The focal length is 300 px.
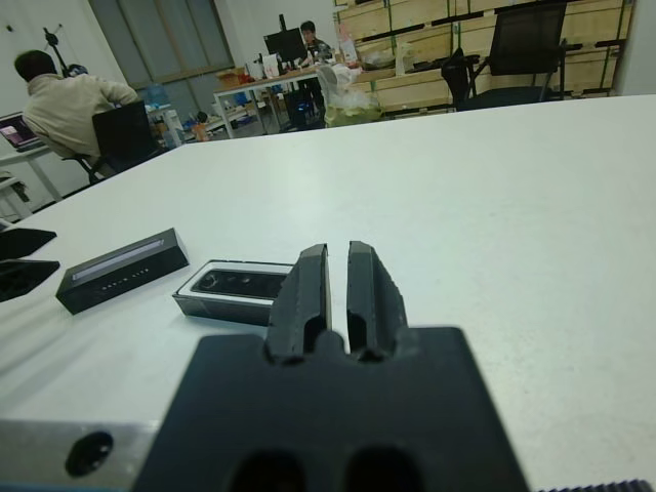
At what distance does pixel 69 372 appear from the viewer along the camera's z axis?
218 millimetres

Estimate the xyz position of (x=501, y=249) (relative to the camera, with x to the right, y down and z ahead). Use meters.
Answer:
(0.126, -0.010, 0.236)

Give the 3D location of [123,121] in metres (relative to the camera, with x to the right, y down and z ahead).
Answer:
(-1.263, -0.832, 1.769)

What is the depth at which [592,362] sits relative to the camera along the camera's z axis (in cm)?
15.1

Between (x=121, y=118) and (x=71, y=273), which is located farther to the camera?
(x=121, y=118)

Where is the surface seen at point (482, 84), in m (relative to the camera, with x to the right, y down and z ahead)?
(1.002, -1.247, 2.115)

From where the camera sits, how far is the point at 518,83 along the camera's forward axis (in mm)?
2023

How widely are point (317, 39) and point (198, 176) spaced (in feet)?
11.70

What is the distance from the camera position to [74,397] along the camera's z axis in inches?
7.80

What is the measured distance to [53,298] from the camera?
311 mm

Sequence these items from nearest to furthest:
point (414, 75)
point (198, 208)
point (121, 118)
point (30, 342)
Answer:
point (30, 342), point (198, 208), point (121, 118), point (414, 75)

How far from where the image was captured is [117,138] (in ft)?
5.80

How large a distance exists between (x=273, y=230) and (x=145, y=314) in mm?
147

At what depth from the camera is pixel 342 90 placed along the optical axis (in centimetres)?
226.4

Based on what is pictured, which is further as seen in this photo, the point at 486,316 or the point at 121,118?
the point at 121,118

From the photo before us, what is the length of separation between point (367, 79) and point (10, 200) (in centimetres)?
224.7

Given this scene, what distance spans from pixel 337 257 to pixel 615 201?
243 millimetres

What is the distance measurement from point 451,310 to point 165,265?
0.27 m

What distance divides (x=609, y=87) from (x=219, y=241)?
2699 millimetres

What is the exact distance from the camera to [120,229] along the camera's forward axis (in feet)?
1.43

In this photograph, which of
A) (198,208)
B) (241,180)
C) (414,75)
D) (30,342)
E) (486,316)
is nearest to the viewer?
(486,316)

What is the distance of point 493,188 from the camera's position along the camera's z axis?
31.7cm

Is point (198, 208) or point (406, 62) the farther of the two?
point (406, 62)
